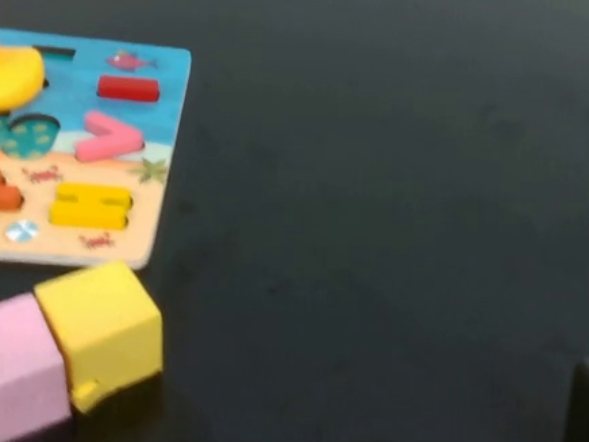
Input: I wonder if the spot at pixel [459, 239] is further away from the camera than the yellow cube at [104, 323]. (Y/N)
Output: Y
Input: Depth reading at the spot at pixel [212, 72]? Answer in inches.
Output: 18.0 inches
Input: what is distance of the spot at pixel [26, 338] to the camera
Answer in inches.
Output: 10.9 inches
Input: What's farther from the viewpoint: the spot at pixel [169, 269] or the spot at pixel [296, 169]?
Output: the spot at pixel [296, 169]
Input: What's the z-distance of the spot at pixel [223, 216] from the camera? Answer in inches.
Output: 14.9 inches
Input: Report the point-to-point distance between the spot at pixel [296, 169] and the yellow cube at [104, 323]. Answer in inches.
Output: 6.0 inches
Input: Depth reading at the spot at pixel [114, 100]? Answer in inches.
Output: 16.7 inches
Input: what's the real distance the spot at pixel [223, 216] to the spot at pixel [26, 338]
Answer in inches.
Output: 4.9 inches
